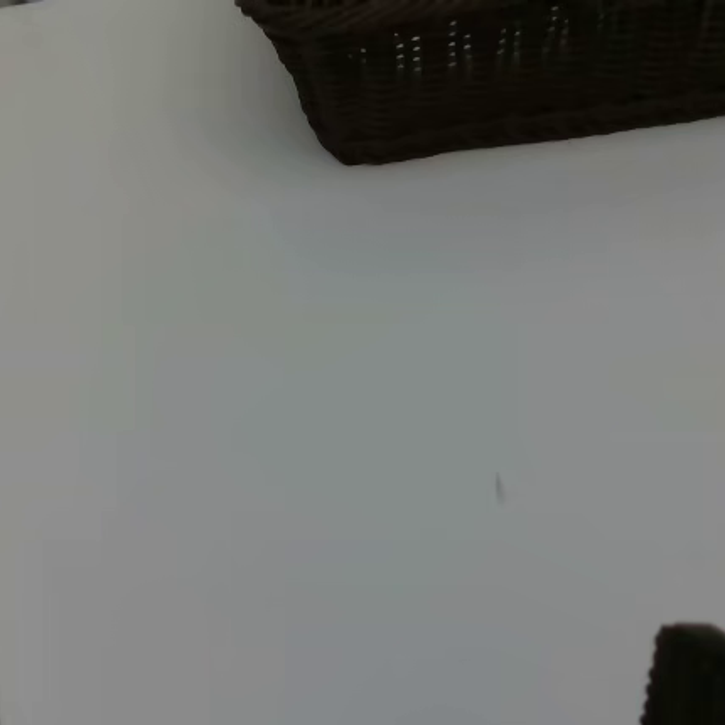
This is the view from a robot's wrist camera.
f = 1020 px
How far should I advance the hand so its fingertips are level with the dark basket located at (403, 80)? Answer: 36.6 centimetres
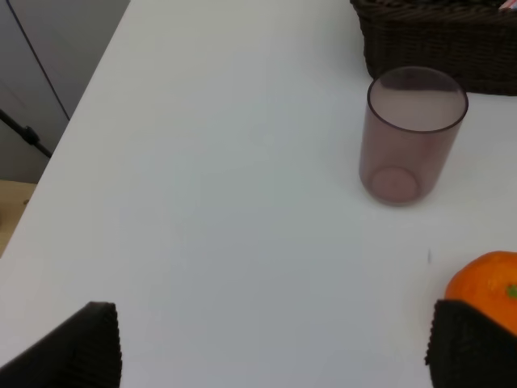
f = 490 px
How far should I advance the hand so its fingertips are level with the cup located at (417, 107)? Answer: 25.9 centimetres
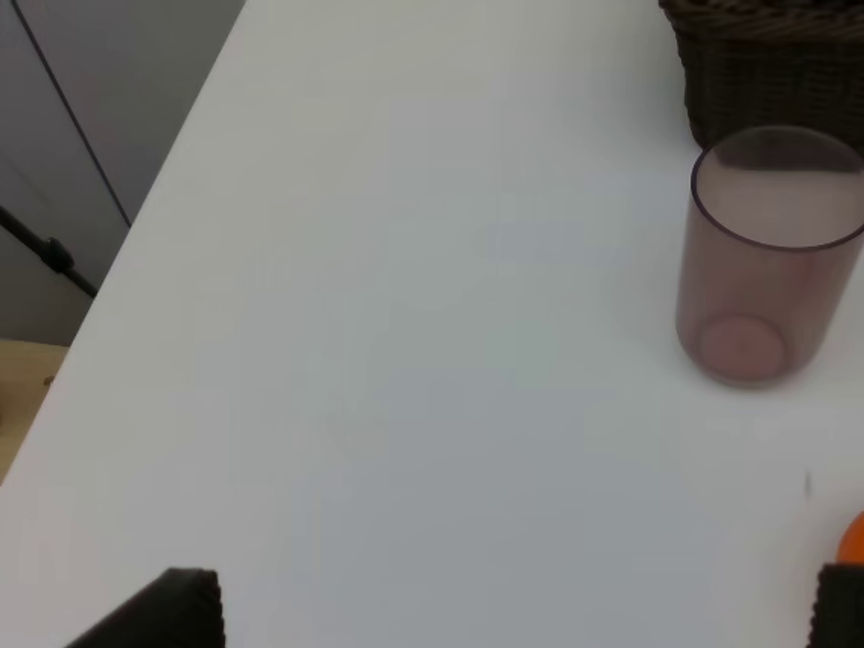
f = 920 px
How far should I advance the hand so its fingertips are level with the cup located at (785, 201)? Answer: 25.9 centimetres
